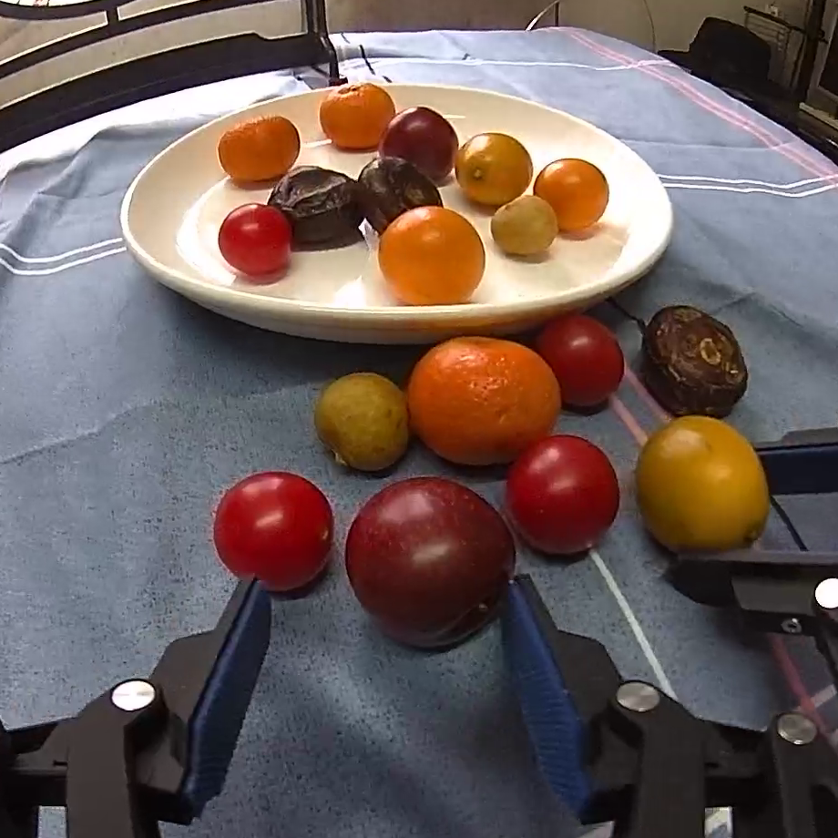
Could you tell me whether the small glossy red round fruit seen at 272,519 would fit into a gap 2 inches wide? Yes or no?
yes
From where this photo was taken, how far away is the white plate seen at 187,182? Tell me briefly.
Roughly 10.1 inches from the viewpoint.
